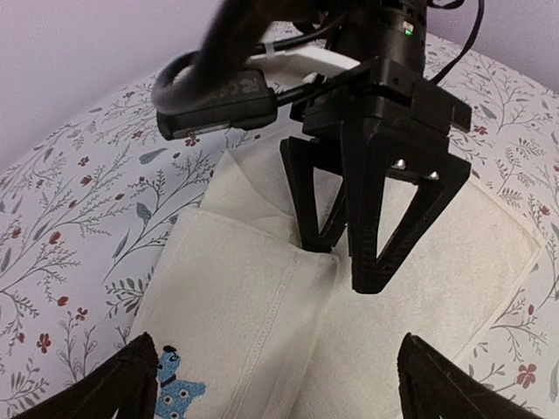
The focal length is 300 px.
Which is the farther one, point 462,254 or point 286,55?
point 462,254

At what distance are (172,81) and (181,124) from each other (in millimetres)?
20

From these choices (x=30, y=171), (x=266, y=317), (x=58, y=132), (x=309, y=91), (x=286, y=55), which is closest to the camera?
(x=286, y=55)

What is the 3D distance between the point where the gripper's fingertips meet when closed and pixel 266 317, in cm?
7.5

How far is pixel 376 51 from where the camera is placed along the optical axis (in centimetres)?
13.1

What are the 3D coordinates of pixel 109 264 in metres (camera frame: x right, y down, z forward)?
(-0.134, 0.047, 0.211)

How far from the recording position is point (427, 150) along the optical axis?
113mm

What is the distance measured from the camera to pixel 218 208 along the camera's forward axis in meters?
0.22

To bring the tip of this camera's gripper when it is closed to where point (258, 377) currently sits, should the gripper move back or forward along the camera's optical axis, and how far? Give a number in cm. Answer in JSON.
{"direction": "forward", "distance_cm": 5.3}

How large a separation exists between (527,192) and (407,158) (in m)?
0.21

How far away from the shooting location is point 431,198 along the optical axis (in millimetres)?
129

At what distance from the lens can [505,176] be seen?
0.744 feet

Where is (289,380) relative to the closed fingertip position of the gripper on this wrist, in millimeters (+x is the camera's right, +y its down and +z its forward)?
(7, 46, 54)

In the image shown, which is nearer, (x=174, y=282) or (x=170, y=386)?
(x=170, y=386)

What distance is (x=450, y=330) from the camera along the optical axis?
155mm

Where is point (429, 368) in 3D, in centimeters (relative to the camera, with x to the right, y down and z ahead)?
(4.5, 4.8, 7.1)

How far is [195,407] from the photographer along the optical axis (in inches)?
5.16

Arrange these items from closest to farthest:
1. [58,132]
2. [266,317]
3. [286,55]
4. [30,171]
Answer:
[286,55]
[266,317]
[30,171]
[58,132]

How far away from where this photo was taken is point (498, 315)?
15.4 cm

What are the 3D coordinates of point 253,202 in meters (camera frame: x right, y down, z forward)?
(-0.018, -0.002, 0.228)

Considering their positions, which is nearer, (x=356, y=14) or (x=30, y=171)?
(x=356, y=14)

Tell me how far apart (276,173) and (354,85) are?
139mm

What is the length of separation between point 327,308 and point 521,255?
0.16 meters

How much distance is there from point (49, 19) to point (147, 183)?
0.32 m

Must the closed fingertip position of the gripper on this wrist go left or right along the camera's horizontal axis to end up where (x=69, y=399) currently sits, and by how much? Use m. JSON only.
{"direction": "left", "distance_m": 0.051}

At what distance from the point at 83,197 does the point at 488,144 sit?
424mm

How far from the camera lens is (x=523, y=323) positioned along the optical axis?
0.15m
